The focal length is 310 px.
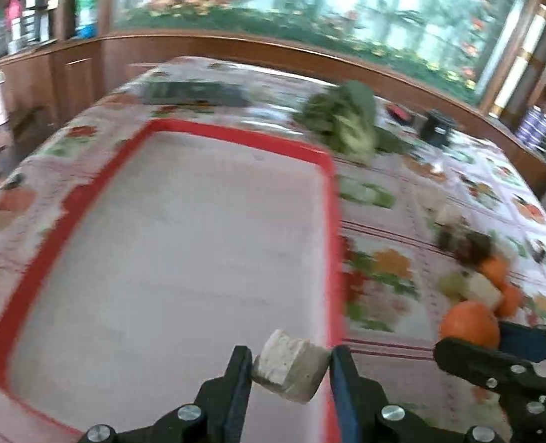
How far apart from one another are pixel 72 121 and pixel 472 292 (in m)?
0.51

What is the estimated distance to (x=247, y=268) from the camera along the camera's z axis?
220mm

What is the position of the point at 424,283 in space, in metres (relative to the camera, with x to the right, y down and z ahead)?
(0.136, 0.052, 0.247)

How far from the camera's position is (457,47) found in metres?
1.09

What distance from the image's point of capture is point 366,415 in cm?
6.8

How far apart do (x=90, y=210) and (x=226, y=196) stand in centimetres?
12.1

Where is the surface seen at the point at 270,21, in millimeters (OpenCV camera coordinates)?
(-22, -853, 1093)

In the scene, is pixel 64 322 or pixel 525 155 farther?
pixel 525 155

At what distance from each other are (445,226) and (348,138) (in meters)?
0.16

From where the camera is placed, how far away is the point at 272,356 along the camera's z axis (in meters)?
0.10

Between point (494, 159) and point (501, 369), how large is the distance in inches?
25.28

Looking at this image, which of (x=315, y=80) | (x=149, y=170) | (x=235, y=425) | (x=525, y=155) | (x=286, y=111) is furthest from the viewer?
(x=525, y=155)

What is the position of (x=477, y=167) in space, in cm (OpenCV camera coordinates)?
(39.7, -12.5, 50.3)

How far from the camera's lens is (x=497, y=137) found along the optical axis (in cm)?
116.8

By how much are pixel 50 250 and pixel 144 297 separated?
82 mm

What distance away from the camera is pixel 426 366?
18.6cm

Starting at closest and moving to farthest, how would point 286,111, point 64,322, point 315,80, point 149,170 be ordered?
point 64,322 < point 149,170 < point 286,111 < point 315,80

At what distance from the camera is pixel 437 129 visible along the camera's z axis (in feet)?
1.64

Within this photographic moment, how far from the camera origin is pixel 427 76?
3.824ft

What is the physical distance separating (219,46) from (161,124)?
1.00m

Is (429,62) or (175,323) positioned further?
(429,62)

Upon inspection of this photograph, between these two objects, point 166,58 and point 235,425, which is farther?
point 166,58

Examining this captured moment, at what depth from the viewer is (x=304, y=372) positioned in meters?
0.10
